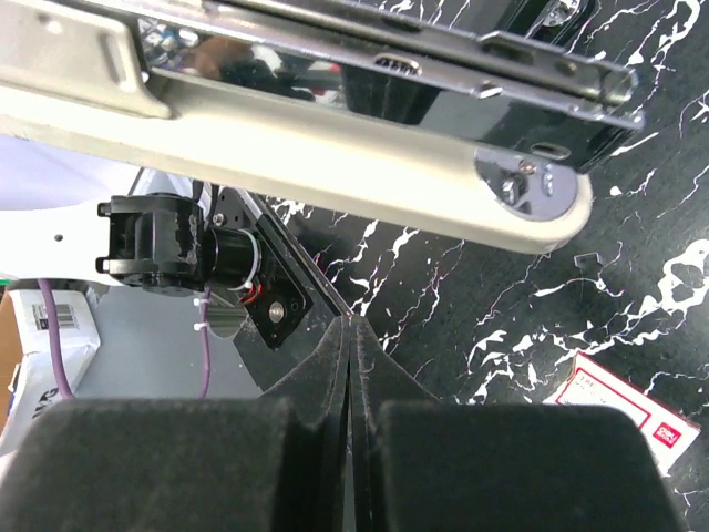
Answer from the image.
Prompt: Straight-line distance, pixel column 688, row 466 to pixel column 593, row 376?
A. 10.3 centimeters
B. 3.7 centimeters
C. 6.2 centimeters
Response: C

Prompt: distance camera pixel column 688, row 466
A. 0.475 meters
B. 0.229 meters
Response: B

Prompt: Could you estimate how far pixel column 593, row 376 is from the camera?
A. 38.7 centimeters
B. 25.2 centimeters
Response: B

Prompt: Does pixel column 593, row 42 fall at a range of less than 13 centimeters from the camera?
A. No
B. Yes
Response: A

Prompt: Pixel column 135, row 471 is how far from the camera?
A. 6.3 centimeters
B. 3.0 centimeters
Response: B

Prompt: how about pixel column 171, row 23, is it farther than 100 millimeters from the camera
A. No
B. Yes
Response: A

